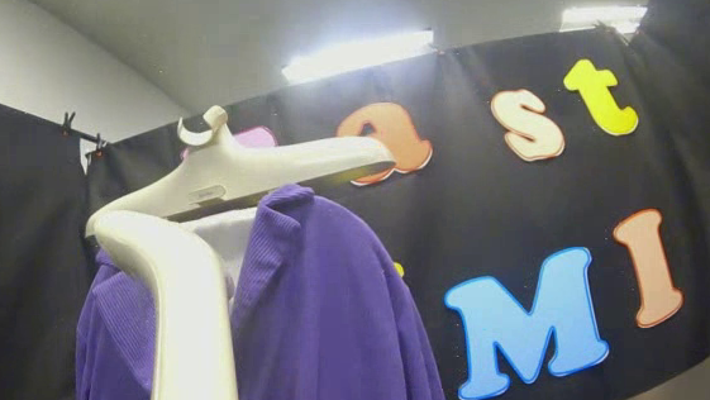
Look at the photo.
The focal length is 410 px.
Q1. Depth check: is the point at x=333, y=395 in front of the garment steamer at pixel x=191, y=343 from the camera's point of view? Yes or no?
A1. no

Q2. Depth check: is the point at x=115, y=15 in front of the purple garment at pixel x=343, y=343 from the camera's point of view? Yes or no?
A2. no

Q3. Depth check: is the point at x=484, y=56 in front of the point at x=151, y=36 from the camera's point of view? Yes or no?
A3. yes

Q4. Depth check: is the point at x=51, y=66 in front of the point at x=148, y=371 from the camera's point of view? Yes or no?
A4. no

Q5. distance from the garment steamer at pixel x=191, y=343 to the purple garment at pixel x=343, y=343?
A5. roughly 231 millimetres

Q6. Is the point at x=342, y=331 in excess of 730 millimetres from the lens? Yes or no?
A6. no

